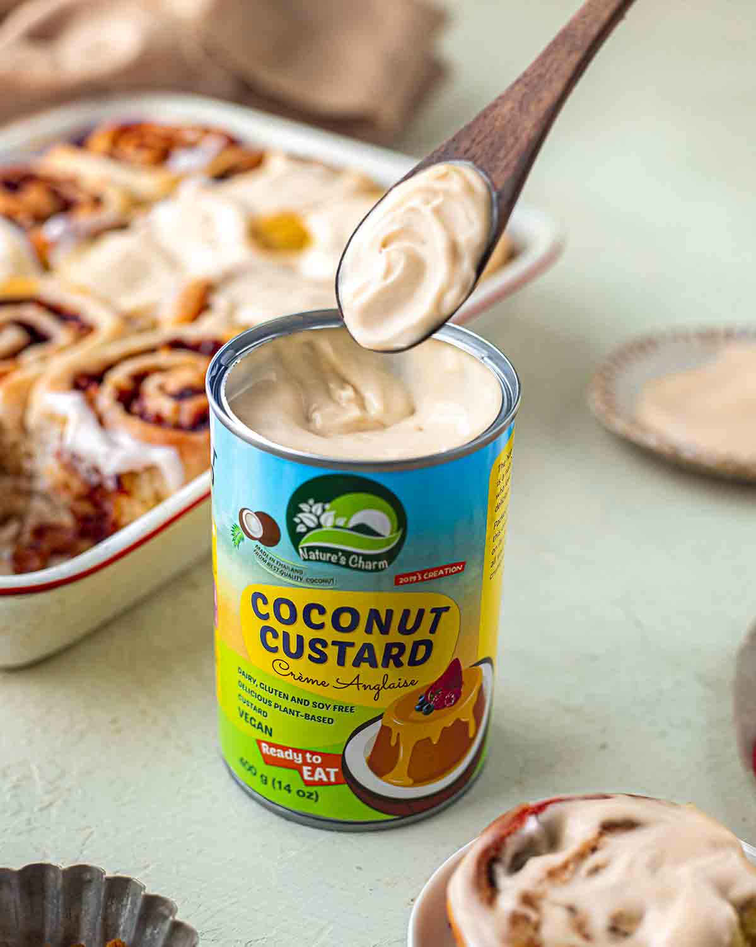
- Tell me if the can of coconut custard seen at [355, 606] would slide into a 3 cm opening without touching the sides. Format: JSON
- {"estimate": false}
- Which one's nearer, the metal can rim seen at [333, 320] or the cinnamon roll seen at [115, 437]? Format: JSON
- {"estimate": "metal can rim"}
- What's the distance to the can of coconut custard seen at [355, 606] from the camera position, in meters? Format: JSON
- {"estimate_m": 0.426}
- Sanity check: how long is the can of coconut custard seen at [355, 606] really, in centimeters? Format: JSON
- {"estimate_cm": 12.1}
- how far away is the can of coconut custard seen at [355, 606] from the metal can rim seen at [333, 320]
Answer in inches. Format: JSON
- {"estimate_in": 2.9}
